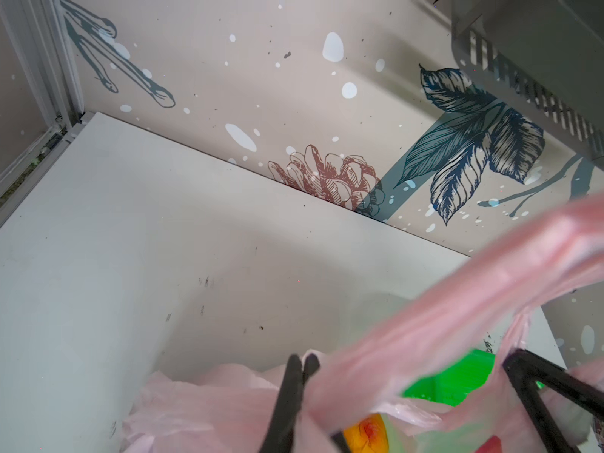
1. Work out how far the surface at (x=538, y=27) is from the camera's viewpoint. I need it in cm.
16.6cm
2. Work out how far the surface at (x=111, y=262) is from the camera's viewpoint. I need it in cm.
32.5cm
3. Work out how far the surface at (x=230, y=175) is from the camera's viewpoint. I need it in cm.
46.6cm
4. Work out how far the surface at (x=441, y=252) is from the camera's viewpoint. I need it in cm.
63.3cm
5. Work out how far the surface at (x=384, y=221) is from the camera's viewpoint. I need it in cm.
61.1cm
